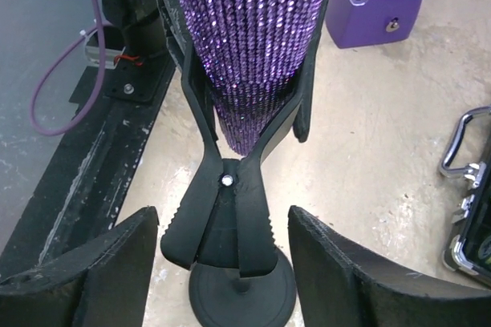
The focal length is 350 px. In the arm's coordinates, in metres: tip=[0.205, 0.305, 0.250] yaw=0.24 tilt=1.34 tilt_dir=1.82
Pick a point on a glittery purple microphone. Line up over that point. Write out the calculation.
Glittery purple microphone: pixel (252, 13)
Where the gripper would land: (220, 233)
Error right in the image ≈ 0.016 m
Error up in the image ≈ 0.044 m
Image right, in the arm's axes = (cos(yaw), sin(yaw)) = (cos(0.24), sin(0.24)) = (0.971, 0.238)
Image up, in the arm's axes = (-sin(yaw), cos(yaw)) = (-0.238, 0.971)
Move = error right · image right + error up · image up = 0.016 · (0.971, 0.238) + 0.044 · (-0.238, 0.971) = (0.005, 0.047) m
Target = tip + move = (0.205, 0.305) + (0.005, 0.047) = (0.210, 0.352) m
Length of the move = √(0.005² + 0.047²) = 0.047 m
Lined up before the move (within 0.02 m)? 0.047 ≥ 0.02, so no
